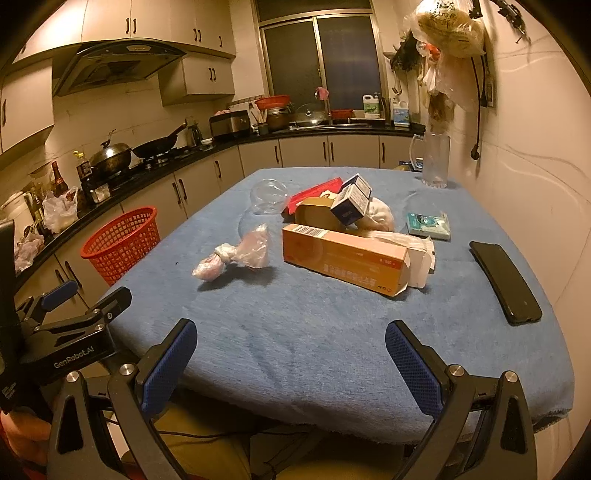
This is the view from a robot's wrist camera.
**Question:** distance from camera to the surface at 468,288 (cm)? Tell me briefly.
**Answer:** 22.2 centimeters.

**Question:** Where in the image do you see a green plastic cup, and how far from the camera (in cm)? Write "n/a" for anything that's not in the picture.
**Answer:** n/a

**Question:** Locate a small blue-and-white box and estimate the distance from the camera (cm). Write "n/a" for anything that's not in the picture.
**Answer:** 351,201, 27.6 centimeters

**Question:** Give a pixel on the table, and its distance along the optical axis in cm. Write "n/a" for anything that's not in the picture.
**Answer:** 296,369, 17.8 centimeters

